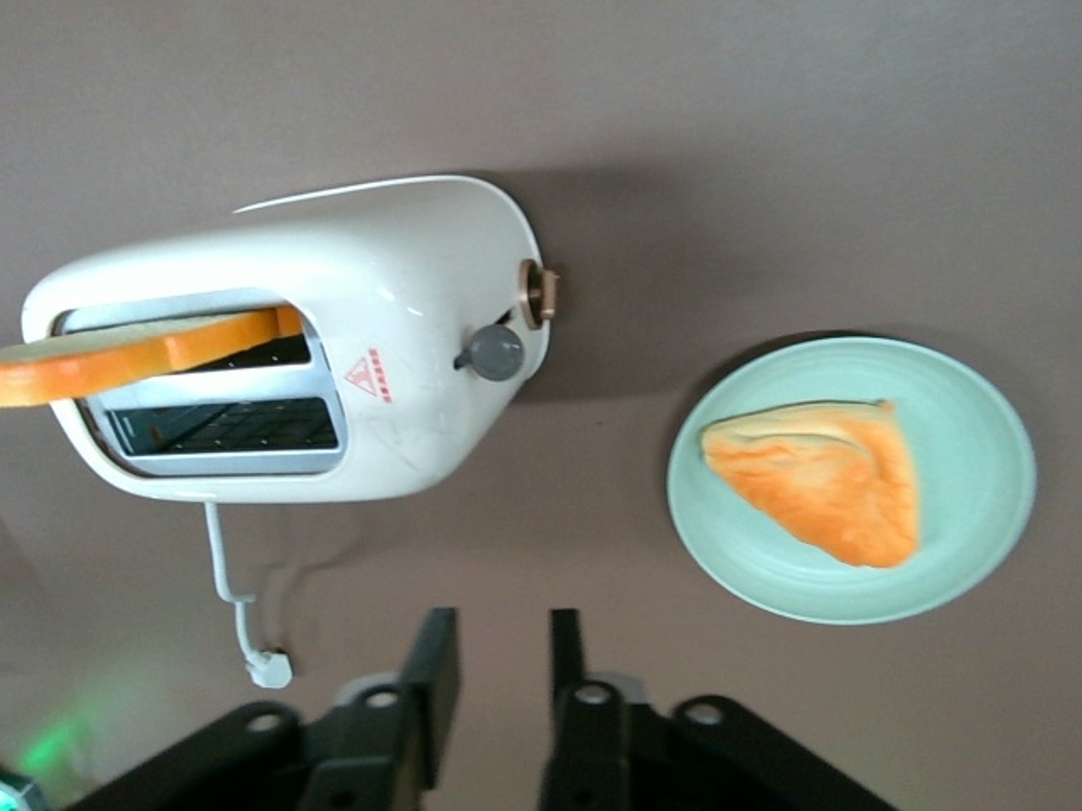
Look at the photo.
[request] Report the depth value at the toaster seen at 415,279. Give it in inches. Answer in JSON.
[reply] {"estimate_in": 10.2}
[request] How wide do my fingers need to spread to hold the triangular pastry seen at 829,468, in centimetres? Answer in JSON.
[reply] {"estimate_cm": 10.6}
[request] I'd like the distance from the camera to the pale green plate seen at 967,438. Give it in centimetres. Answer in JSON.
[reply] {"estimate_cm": 36.9}
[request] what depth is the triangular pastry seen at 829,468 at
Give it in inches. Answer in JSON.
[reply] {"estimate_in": 14.2}
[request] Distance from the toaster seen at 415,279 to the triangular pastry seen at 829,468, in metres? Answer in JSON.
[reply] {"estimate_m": 0.248}
